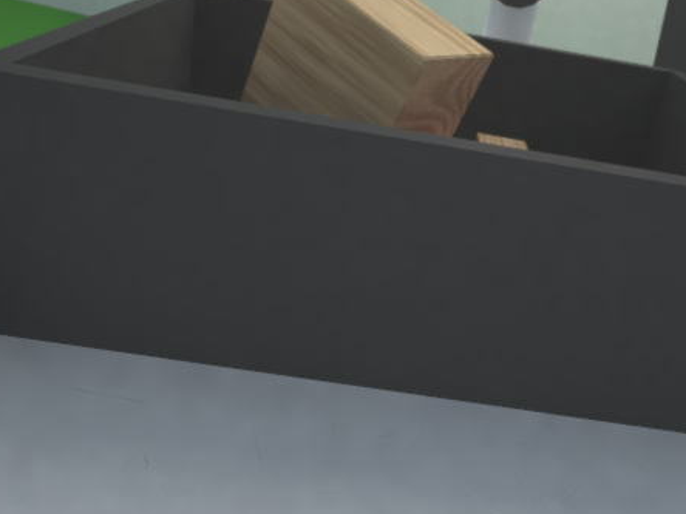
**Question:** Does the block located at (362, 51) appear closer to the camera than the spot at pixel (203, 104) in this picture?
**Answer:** No

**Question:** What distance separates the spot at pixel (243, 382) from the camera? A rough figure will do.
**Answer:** Approx. 326mm

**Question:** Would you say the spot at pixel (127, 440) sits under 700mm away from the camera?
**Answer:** Yes

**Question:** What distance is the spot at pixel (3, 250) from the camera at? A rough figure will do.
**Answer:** Approx. 314mm

